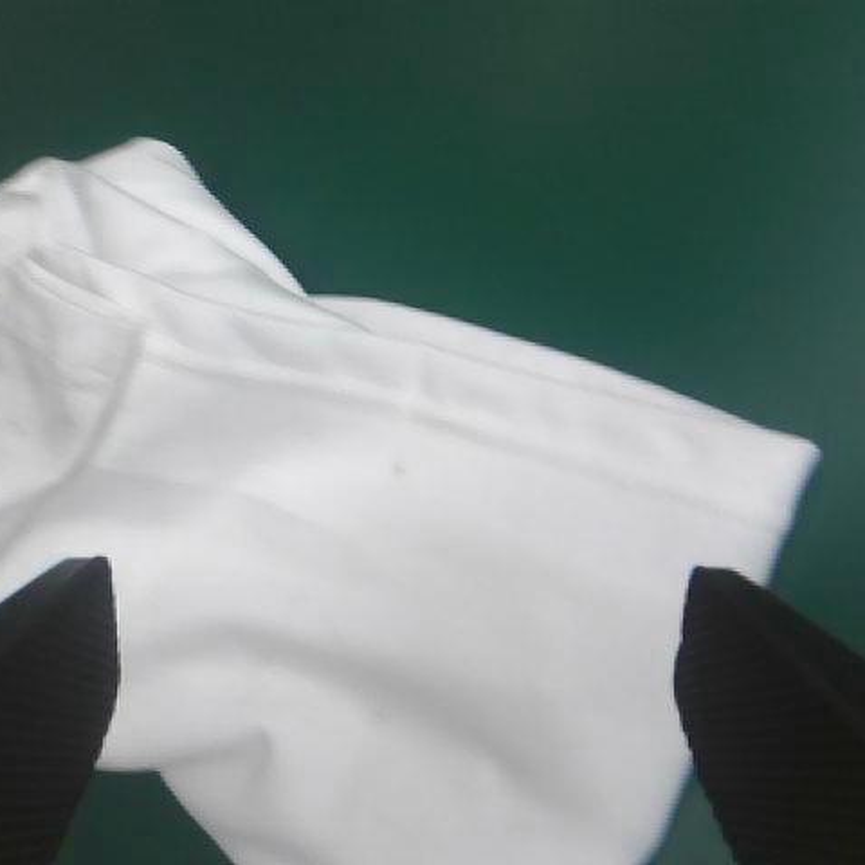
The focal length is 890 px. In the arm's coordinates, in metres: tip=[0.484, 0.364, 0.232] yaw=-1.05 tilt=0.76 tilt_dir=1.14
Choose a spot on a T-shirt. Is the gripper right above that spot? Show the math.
T-shirt: at (357, 543)
Going straight down, the gripper lands at: (627, 619)
Offset right in the picture ~ -0.076 m
Offset up in the picture ~ 0.020 m
Picture right, in the arm's axes = (cos(yaw), sin(yaw)) = (cos(-1.05), sin(-1.05)) = (0.498, -0.867)
Picture up, in the arm's axes = (-sin(yaw), cos(yaw)) = (0.867, 0.498)
Move = offset right * picture right + offset up * picture up = -0.076 * (0.498, -0.867) + 0.020 * (0.867, 0.498) = (-0.021, 0.076) m
Target = tip + move = (0.484, 0.364) + (-0.021, 0.076) = (0.463, 0.440) m
Length of the move = sqrt((-0.021)**2 + 0.076**2) = 0.079 m
Lined up (within 0.02 m)? 0.079 >= 0.02, so no
